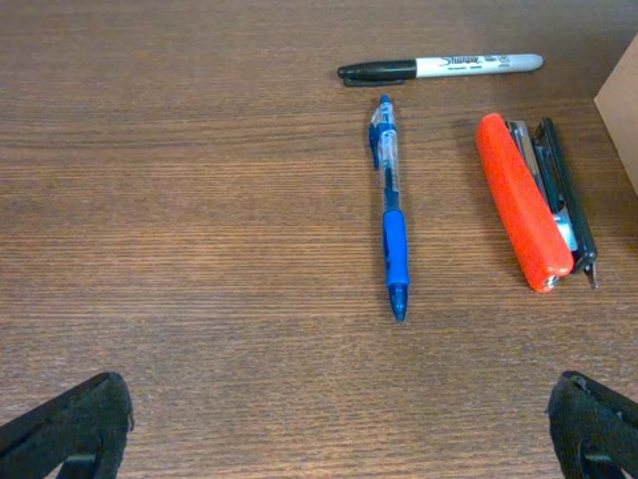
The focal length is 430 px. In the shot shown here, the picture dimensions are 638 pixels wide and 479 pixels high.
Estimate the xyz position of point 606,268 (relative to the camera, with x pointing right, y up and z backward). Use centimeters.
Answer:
(14.6, -1.5, -20.9)

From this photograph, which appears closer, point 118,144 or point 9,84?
point 118,144

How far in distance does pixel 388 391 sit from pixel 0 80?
32.1 centimetres

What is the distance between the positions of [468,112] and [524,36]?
0.093 m

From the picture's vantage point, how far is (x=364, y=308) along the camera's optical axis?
206mm

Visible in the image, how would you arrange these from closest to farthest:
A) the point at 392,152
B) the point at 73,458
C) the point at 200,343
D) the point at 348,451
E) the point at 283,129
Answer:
the point at 73,458, the point at 348,451, the point at 200,343, the point at 392,152, the point at 283,129

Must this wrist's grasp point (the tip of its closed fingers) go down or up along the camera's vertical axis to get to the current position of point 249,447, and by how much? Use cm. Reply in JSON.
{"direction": "down", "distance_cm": 5.2}

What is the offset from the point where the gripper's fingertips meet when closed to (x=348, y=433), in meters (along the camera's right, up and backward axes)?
(0.008, -0.047, -0.084)

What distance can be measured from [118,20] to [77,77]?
65mm

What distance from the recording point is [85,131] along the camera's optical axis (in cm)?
27.4

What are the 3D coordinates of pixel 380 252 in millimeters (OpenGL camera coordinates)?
(32, -7, -221)

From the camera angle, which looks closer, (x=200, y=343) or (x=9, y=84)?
(x=200, y=343)

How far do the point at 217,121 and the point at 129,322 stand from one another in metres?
0.132

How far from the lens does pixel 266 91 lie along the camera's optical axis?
286mm

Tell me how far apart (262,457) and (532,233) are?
156 mm

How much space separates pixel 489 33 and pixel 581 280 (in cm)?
19.6

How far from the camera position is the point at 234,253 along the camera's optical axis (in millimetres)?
225

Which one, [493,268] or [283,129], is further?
[283,129]

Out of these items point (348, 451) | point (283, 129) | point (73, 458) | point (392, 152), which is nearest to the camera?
point (73, 458)

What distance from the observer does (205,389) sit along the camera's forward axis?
192mm

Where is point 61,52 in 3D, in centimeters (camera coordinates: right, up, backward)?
(-18.1, 13.2, -31.5)

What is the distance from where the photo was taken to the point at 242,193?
24.4cm

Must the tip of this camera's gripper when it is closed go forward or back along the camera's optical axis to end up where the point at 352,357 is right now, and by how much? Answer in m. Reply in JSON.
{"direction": "forward", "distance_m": 0.100}

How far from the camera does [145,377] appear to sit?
0.196 metres

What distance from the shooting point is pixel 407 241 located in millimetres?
223

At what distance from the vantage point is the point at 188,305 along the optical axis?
21.2cm

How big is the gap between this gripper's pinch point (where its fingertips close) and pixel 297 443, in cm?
9.8
